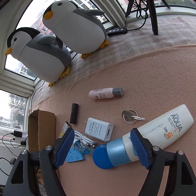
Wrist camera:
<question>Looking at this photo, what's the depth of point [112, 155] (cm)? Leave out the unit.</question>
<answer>11.5</answer>
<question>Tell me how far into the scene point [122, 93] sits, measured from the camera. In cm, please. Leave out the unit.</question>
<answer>17.1</answer>
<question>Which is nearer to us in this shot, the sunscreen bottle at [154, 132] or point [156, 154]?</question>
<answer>point [156, 154]</answer>
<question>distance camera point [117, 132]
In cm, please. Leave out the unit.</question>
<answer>15.9</answer>
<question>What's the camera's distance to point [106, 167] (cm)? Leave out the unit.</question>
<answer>13.4</answer>
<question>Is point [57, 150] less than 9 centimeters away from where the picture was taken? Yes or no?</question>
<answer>yes</answer>
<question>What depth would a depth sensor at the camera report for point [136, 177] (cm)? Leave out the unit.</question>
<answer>10.8</answer>
